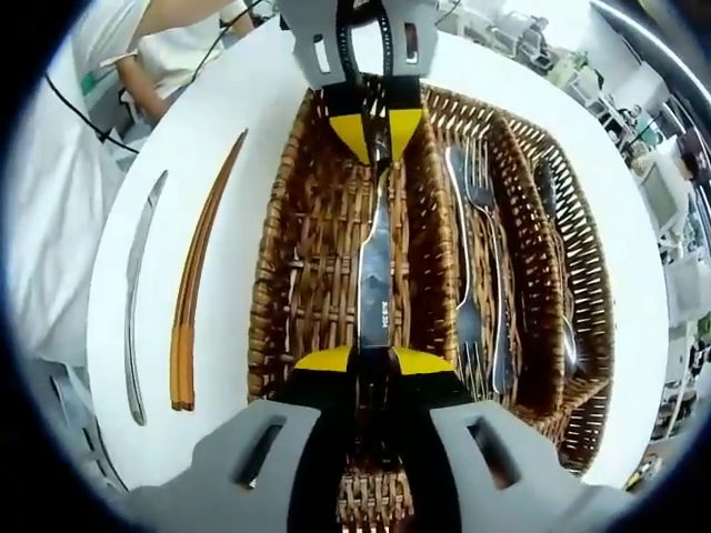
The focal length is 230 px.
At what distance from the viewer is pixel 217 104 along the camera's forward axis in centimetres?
19.3

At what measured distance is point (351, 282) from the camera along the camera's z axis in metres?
0.138

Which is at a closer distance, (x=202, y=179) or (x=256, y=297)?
(x=256, y=297)

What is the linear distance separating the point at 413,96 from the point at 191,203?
0.176 m

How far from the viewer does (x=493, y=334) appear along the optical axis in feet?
0.453

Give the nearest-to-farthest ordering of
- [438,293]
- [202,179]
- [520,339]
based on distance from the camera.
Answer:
[438,293] → [520,339] → [202,179]

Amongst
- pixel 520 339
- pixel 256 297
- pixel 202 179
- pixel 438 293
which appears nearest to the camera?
pixel 256 297

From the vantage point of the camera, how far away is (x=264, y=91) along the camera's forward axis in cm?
20.9

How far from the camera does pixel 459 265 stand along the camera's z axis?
5.94 inches

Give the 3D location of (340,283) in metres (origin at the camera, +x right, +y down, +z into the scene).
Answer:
(-0.016, 0.019, 0.137)

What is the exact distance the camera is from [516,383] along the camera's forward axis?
0.126 meters

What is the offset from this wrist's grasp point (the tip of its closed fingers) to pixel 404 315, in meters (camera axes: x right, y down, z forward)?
(0.011, -0.017, 0.007)

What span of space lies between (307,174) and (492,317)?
0.526 feet

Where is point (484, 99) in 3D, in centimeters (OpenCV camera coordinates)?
(17.3, -22.3, 26.4)

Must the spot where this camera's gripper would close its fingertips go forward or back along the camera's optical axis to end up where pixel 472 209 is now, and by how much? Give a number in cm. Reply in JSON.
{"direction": "forward", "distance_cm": 3.9}

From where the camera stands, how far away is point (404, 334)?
132 millimetres

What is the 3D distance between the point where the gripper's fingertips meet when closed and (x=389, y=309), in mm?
22

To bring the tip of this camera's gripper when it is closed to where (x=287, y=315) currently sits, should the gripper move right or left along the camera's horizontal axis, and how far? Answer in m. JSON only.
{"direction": "left", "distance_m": 0.057}

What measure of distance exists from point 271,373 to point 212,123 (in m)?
0.238

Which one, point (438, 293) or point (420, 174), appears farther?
point (420, 174)

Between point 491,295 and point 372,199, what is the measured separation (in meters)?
0.107

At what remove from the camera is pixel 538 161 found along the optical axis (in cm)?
18.8

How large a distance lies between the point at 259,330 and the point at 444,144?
192 millimetres

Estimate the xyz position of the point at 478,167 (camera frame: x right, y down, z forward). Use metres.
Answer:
(0.096, -0.072, 0.180)

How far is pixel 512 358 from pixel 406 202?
13.8 centimetres

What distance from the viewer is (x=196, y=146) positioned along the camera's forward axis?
168 mm

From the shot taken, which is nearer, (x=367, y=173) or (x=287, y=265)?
(x=287, y=265)
